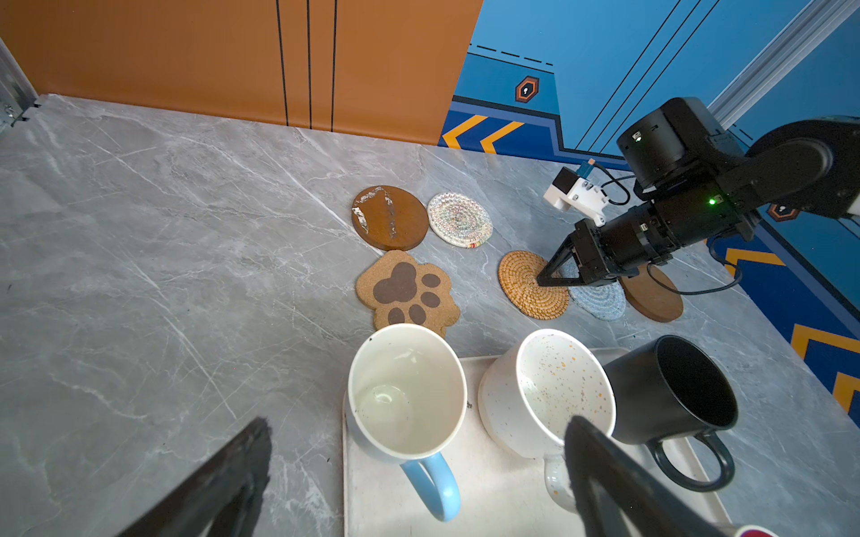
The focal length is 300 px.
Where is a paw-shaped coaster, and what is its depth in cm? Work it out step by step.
Location: (401, 287)
Edge pixels: (356, 285), (451, 297)
Span in the image = √((451 - 356)² + (297 - 285)²) = 96 px
Real span ≈ 11.7 cm
Depth = focal length · real span / span in the image = 300 · 11.7 / 96 = 36.6 cm
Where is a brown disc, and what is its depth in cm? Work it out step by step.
Location: (389, 215)
Edge pixels: (351, 217), (427, 217)
Span in the image = 427 - 351 = 76 px
Real span ≈ 10.8 cm
Depth = focal length · real span / span in the image = 300 · 10.8 / 76 = 42.6 cm
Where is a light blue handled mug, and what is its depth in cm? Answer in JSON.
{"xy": [404, 401], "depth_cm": 29.6}
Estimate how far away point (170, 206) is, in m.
0.354
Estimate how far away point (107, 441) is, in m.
0.230
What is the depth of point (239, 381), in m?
0.274
